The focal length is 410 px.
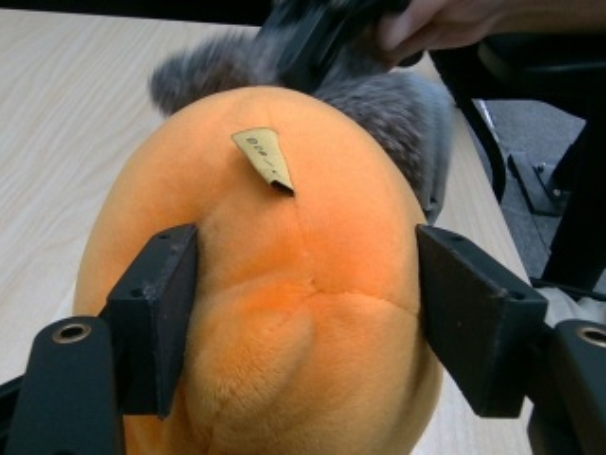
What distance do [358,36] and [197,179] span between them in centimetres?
13.2

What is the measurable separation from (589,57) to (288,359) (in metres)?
0.345

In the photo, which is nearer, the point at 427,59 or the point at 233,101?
the point at 233,101

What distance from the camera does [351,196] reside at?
0.279ft

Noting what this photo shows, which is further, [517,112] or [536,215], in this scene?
[517,112]

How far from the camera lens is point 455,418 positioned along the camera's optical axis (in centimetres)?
16.9

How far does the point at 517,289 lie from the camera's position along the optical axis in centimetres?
6.8

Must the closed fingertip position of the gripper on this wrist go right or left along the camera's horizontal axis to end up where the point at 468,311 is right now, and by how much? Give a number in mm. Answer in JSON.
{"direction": "right", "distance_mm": 29}

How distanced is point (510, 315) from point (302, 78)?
130 mm

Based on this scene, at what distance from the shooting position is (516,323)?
0.217 ft

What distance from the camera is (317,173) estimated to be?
3.40 inches

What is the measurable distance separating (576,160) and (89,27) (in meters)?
1.353

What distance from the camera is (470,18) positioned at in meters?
0.246

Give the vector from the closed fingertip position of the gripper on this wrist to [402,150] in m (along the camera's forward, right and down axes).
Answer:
(0.034, 0.035, -0.035)

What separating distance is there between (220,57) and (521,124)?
1735mm

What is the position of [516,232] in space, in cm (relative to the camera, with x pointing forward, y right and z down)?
(121.4, 59.9, 1.3)

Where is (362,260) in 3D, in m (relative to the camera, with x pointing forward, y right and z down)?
(0.080, 0.011, 0.006)

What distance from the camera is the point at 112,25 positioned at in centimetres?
42.0

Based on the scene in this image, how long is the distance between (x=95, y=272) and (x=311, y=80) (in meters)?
0.118

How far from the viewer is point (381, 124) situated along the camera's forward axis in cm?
14.9

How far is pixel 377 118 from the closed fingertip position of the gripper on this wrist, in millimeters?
65

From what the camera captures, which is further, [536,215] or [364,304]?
[536,215]

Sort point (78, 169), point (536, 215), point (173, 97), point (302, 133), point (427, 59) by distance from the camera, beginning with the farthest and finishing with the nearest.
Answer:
point (536, 215)
point (427, 59)
point (78, 169)
point (173, 97)
point (302, 133)

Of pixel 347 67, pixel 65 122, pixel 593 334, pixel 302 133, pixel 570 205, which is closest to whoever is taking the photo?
pixel 593 334

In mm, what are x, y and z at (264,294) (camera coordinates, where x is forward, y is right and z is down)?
(78, -8, 13)

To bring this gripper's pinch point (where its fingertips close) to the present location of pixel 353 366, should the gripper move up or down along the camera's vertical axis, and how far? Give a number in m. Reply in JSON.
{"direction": "down", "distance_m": 0.017}

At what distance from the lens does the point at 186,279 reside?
3.08 inches
